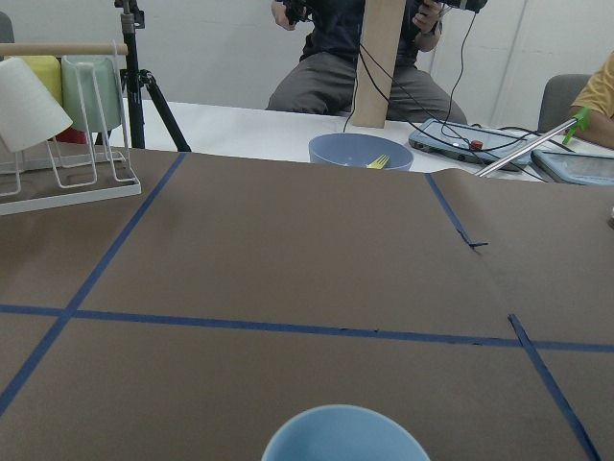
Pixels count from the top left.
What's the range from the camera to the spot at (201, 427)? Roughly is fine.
Roughly 30 centimetres.
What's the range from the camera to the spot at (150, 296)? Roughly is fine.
Roughly 41 centimetres.
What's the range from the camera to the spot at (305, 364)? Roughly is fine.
Roughly 35 centimetres.
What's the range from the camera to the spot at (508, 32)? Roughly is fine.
Roughly 238 centimetres.
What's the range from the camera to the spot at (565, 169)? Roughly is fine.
Roughly 104 centimetres.
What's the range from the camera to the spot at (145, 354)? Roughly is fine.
Roughly 35 centimetres.
